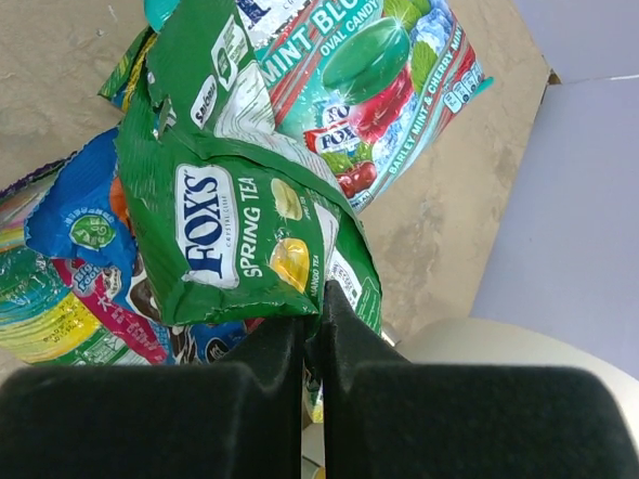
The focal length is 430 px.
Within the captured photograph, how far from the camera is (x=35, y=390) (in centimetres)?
3.3

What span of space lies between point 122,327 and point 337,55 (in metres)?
0.159

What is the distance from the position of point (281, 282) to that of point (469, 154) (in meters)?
0.390

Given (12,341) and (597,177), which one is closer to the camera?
(12,341)

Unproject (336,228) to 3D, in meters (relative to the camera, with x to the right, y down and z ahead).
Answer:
(0.006, -0.004, 0.150)

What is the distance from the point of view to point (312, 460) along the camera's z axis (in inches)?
9.41

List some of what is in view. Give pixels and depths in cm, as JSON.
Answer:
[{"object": "green packet", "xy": [235, 238], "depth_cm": 11.2}]

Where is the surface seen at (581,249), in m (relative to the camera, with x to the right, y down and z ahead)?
(0.306, 0.012, 0.494)

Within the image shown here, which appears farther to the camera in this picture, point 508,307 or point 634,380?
point 508,307

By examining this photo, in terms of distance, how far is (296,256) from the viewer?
12.1 cm

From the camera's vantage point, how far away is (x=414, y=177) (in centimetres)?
39.7

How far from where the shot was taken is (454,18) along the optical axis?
0.760 feet

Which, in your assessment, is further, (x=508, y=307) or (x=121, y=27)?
(x=508, y=307)

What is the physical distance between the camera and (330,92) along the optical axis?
0.213 meters

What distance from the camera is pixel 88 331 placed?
0.576 ft

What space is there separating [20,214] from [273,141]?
4.00 inches

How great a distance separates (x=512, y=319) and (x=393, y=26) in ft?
1.356

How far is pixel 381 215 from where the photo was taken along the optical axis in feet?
1.233
